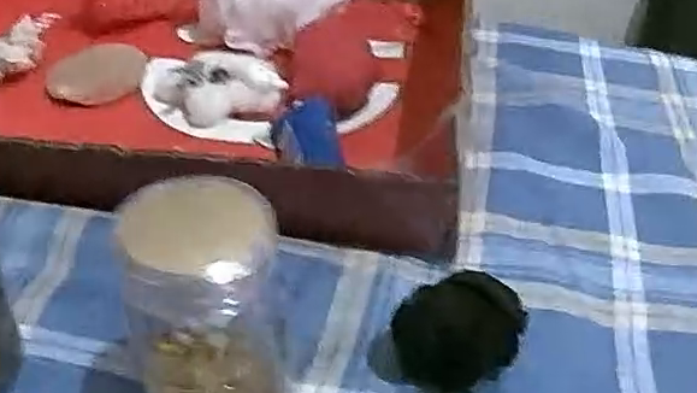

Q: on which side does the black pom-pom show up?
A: right
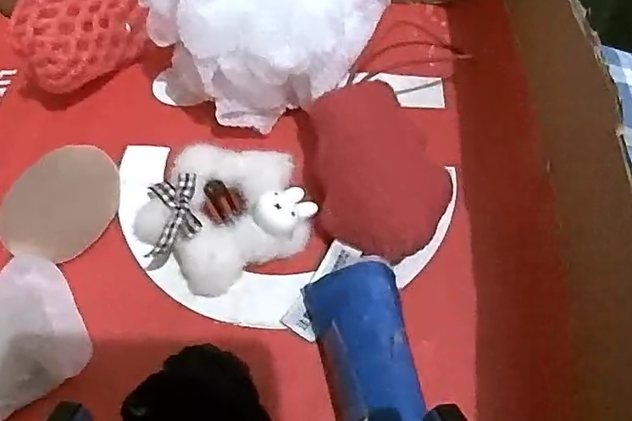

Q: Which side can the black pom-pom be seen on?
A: left
